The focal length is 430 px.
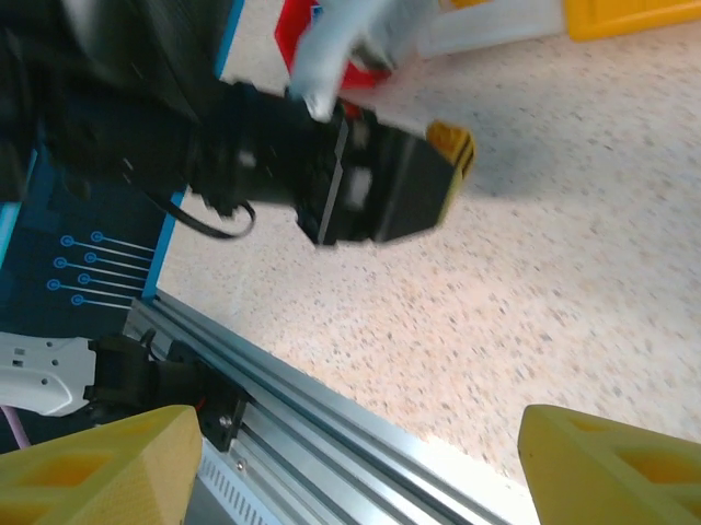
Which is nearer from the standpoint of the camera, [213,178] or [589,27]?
[213,178]

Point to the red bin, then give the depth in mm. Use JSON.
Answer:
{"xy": [287, 31], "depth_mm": 448}

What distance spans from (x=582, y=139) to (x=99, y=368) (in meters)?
0.465

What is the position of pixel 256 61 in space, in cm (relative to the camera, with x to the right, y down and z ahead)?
(-14.3, -30.8, 63.8)

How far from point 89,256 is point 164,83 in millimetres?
673

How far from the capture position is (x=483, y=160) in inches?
12.91

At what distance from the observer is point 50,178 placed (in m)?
0.654

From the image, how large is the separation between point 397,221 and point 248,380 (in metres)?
0.328

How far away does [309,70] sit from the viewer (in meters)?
0.206

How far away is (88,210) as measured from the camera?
2.281 ft

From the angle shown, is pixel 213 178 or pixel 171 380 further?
pixel 171 380

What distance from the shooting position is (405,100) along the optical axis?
400 mm

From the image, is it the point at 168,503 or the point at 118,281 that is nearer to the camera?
the point at 168,503

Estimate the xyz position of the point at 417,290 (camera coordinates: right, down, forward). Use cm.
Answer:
(5.2, 1.9, 34.3)

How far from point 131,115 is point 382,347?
0.252 meters

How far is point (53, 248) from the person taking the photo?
67.0 centimetres

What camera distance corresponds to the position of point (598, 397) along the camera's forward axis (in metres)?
0.241

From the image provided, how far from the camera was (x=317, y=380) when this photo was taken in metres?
0.400
